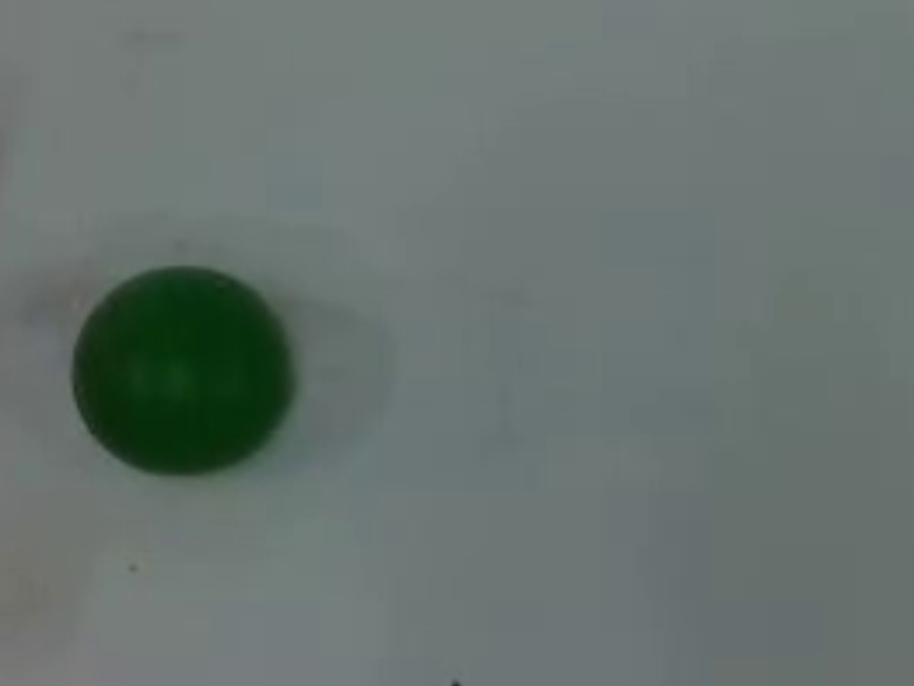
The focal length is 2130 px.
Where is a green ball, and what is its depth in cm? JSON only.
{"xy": [176, 355], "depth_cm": 41.8}
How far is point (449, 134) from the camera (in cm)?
48.4
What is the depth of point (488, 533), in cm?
44.5
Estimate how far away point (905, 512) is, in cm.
44.8
